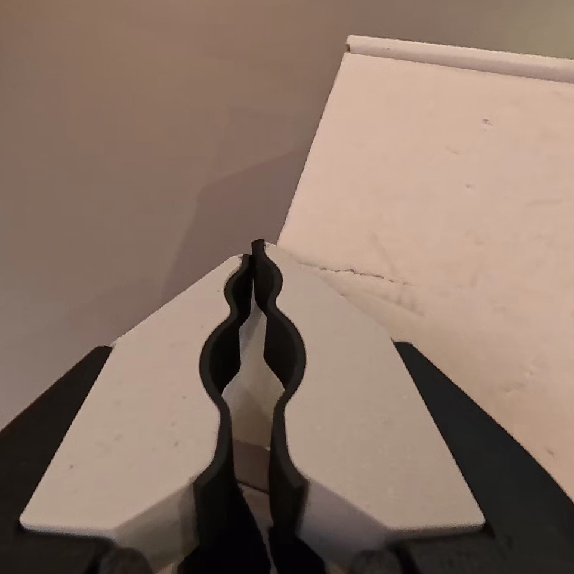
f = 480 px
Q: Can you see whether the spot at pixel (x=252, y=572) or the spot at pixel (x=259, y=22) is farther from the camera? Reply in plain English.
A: The spot at pixel (x=259, y=22).
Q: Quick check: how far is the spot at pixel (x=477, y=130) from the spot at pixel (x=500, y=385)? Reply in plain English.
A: I get 7.5 centimetres.
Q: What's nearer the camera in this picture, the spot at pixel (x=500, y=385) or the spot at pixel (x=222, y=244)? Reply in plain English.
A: Should be the spot at pixel (x=500, y=385).
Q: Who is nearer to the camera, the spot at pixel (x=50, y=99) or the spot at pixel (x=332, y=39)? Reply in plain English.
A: The spot at pixel (x=50, y=99) is in front.
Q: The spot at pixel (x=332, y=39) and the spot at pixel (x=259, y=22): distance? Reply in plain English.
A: About 3.4 centimetres.
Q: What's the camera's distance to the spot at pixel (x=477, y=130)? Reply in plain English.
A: Looks like 15.0 centimetres.
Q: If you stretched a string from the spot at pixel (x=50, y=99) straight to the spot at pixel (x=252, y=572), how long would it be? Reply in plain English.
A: Roughly 20.1 centimetres in a straight line.
